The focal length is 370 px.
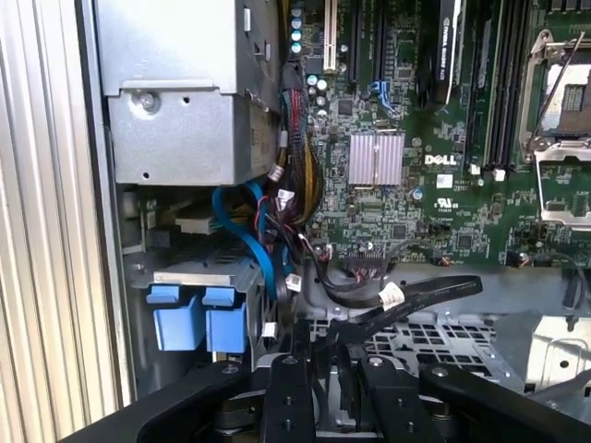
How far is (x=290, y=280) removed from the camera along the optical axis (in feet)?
0.876

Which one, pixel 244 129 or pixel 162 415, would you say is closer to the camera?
pixel 162 415

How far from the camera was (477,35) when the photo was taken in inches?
10.89

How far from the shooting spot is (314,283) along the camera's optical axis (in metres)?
0.353

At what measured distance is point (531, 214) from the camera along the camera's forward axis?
31.1 cm

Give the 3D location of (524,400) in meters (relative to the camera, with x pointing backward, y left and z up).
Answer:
(-0.089, -0.056, -0.043)

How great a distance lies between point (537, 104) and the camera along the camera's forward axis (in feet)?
0.953

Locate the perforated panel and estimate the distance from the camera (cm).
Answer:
(443, 337), 32.1 cm

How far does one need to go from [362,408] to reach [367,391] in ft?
0.033

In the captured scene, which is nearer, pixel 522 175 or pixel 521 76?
pixel 521 76

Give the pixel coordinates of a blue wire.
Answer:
[259, 249]

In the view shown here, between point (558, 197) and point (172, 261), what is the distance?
31.2 cm

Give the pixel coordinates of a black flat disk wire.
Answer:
(434, 293)

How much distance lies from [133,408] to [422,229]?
0.281m

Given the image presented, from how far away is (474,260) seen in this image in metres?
0.325

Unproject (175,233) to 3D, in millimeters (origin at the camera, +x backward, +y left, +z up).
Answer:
(-223, 73, -5)

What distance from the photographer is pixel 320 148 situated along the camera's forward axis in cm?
31.2

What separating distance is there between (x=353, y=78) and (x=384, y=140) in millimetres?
55

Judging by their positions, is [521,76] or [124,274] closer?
[124,274]

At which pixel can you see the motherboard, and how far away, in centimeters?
(415, 166), 30.9 centimeters

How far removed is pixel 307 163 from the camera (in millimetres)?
242
